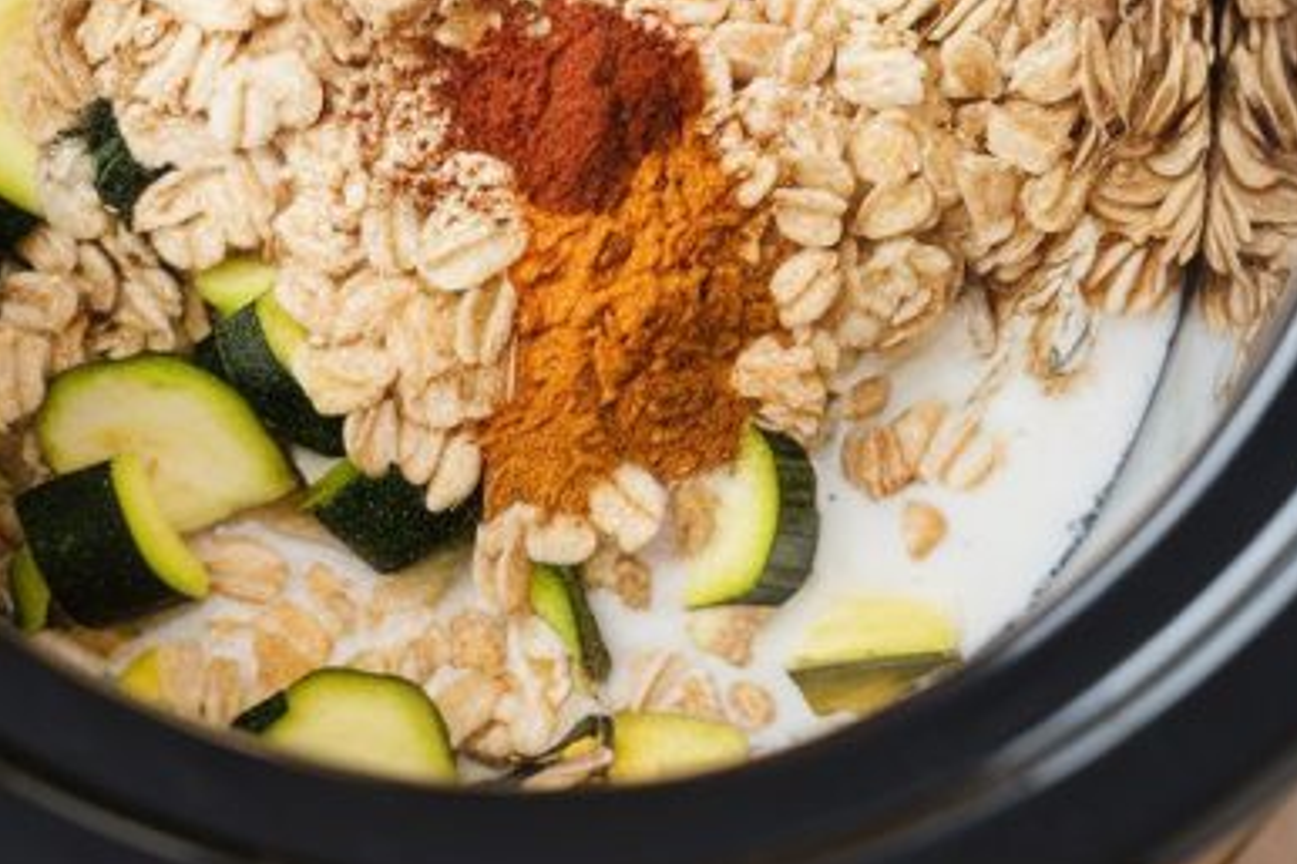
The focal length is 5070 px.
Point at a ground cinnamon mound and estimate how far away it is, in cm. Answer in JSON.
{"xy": [630, 334], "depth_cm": 64.9}
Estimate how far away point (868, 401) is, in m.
0.677
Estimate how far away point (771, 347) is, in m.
0.657
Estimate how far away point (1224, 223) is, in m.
0.666
